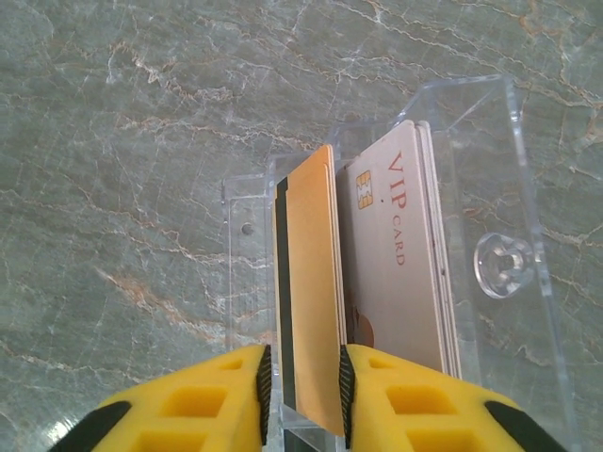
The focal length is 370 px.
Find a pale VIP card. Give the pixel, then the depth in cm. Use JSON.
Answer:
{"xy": [391, 255], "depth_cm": 10.4}

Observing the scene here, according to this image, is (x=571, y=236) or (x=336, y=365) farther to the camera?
(x=571, y=236)

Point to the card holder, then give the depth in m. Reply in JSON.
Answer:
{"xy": [509, 169], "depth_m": 0.196}

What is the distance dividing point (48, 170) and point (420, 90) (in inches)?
8.44

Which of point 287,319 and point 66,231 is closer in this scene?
point 287,319

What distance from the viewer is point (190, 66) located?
0.215 m

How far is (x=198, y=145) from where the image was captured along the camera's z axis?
0.672ft

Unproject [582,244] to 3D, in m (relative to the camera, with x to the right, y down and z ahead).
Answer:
(0.142, 0.011, 0.186)

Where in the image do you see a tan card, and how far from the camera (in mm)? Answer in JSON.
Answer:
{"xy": [316, 283], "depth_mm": 123}

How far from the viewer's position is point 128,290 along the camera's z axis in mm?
190

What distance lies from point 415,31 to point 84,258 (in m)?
0.225

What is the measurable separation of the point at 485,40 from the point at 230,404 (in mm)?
235

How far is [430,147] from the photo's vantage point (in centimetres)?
9.8

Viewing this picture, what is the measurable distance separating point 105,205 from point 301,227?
0.408 feet

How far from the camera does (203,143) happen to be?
20.5cm

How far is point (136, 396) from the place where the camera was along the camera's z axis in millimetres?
66

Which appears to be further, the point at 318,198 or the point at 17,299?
the point at 17,299

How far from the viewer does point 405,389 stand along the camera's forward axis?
7.0 centimetres

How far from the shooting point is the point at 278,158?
7.93 inches

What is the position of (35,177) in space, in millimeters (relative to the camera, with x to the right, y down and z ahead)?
(-151, -25, 205)
